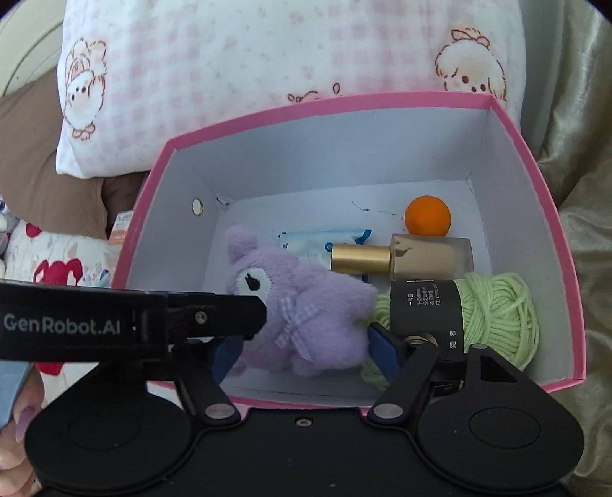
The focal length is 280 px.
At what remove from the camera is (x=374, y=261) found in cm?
20.9

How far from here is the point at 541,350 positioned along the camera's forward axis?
115 millimetres

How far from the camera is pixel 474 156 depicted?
215 millimetres

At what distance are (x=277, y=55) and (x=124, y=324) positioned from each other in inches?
11.52

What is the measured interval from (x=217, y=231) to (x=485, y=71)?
1.141 ft

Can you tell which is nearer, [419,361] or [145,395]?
[145,395]

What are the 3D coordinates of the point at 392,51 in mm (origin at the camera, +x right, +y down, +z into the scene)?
(87, -210, 211)

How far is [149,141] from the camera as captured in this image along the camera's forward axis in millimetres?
284

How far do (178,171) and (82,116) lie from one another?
0.641 ft

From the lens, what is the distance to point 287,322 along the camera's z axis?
14.1cm

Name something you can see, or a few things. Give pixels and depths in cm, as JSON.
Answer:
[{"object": "yarn", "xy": [501, 317], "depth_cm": 12.9}, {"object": "plush", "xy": [306, 306], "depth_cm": 14.1}, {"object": "pink box", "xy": [536, 168], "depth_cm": 12.1}]

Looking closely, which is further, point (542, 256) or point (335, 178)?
point (335, 178)

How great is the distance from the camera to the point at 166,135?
283 millimetres

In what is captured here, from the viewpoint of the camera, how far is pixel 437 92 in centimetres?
16.6

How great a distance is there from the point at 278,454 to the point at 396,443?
0.077 feet

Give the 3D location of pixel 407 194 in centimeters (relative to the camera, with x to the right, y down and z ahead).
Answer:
(10.2, -6.9, 26.0)

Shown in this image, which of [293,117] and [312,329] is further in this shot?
[293,117]

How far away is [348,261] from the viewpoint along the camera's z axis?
0.215 meters
